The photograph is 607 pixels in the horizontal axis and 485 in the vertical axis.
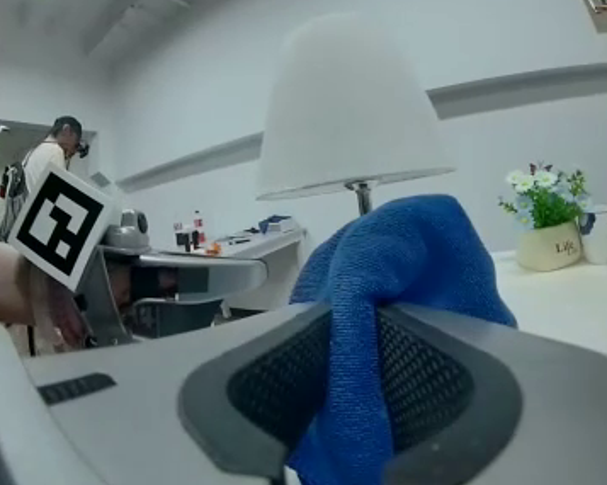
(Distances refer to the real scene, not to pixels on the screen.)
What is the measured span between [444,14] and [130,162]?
347.0 centimetres

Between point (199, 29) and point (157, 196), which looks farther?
point (157, 196)

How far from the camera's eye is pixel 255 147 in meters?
2.001

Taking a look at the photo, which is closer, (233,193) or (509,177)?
(509,177)

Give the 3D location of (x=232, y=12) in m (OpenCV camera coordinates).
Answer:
(-0.740, -1.965, 1.726)

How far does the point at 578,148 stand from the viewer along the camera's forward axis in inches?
36.36

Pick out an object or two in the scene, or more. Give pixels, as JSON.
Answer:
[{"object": "cloth", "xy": [378, 288]}]

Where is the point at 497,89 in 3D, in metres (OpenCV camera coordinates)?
(1.149, -0.877, 1.076)

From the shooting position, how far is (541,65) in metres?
0.827

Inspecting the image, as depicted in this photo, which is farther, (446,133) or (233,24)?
(233,24)

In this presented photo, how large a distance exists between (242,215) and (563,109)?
2.481 metres

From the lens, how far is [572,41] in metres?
0.674

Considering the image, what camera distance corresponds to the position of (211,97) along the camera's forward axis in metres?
1.993

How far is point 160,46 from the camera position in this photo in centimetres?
225.5

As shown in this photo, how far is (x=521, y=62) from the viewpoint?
2.891 ft

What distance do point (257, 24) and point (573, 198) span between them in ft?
7.619

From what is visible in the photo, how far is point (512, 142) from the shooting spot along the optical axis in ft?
3.685

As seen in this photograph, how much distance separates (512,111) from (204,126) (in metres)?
2.371
